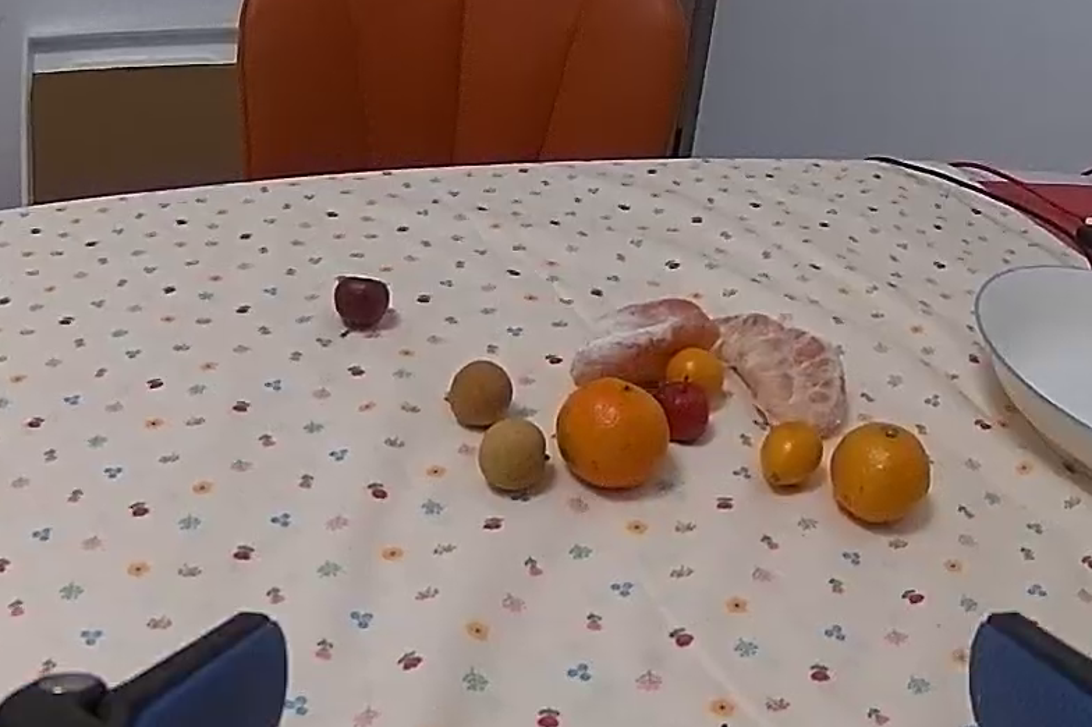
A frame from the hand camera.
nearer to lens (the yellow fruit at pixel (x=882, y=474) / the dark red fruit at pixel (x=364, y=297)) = yellow fruit
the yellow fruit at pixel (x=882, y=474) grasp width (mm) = 39
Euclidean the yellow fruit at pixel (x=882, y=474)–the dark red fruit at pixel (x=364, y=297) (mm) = 244
